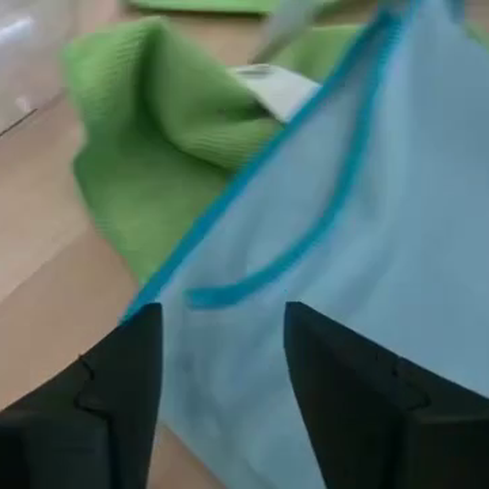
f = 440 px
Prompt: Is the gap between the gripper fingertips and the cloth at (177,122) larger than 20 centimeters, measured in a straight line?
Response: no

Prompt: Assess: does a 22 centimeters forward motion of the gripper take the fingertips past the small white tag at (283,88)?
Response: yes

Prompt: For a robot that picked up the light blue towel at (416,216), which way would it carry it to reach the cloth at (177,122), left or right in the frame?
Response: left

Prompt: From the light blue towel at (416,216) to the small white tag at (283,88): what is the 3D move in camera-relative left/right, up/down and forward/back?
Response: left by 5.0 centimeters, then up by 5.2 centimeters, then forward by 0.7 centimeters

